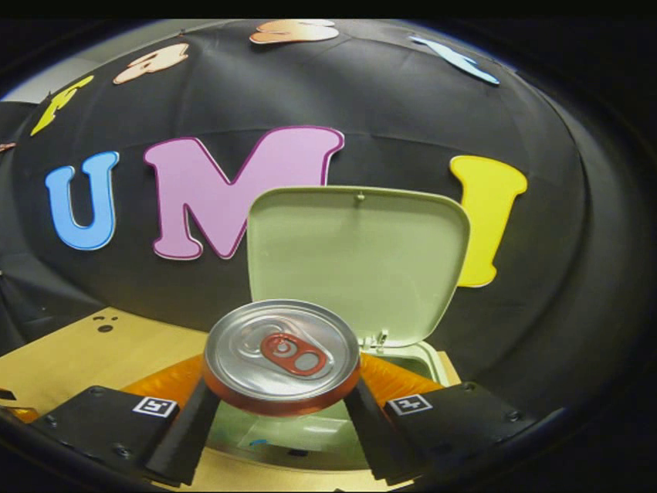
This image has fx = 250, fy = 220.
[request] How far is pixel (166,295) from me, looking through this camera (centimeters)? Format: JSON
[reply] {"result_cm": 51.2}
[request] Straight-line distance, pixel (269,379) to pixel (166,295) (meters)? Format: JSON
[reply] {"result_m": 0.588}
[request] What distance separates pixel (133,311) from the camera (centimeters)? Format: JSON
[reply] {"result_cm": 57.7}
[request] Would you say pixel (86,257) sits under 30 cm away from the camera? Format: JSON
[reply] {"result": false}
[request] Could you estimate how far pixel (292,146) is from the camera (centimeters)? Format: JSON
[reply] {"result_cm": 35.1}
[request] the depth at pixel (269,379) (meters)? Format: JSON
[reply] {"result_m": 0.081}
